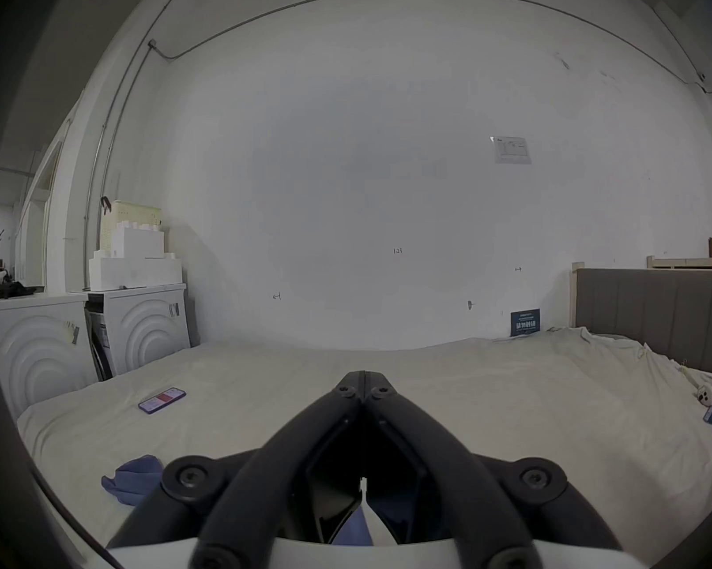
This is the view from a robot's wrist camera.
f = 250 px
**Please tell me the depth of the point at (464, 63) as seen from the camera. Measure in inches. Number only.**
40.1

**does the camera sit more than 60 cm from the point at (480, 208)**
Yes

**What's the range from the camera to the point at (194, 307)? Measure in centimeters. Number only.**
142.0

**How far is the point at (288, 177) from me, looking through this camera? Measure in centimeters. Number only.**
124.6

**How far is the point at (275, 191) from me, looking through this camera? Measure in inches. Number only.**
49.7

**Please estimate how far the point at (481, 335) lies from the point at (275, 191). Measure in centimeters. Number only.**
132.5

